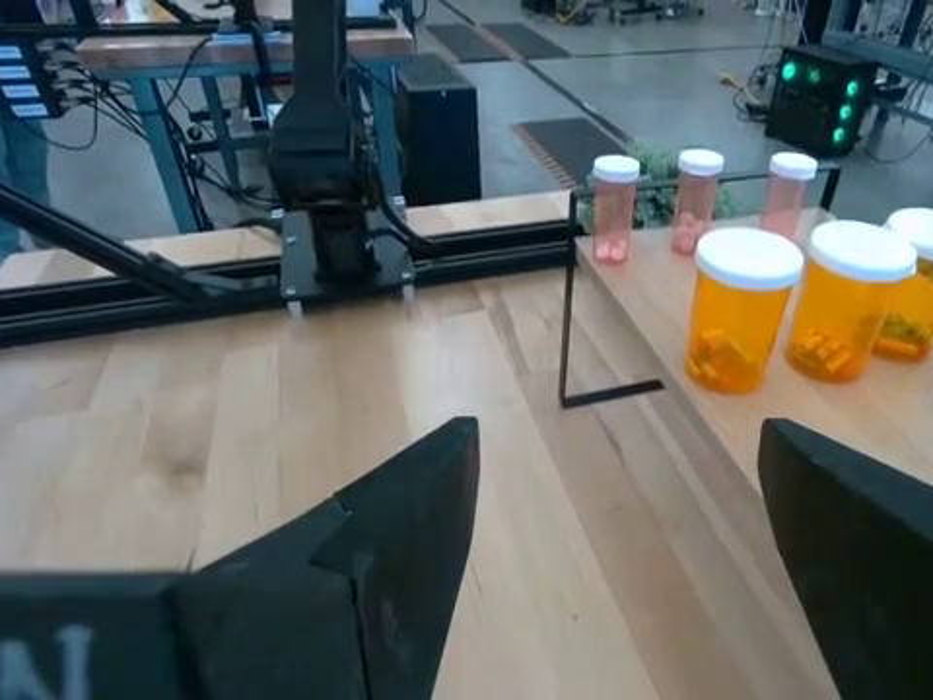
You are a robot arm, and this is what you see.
I need to line up with the orange medicine bottle @ (747, 259). How far sideways? Tell me briefly. Roughly 2.8 inches right for the orange medicine bottle @ (747, 259).
At what distance from the camera does the orange medicine bottle @ (747, 259) appear? Answer in a sentence. It's roughly 10.7 inches from the lens.
